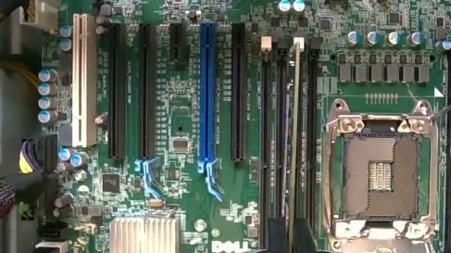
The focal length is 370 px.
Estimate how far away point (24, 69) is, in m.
0.23
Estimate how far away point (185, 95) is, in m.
0.25
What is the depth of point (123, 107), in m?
0.24
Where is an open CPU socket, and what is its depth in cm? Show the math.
Location: (381, 182)
Opposite edges: (322, 179), (437, 180)
Size in the image = √((437 - 322)² + (180 - 179)²) = 115 px
Actual size ≈ 7.8 cm
Depth = focal length × actual size / size in the image = 370 × 7.8 / 115 = 25.1 cm
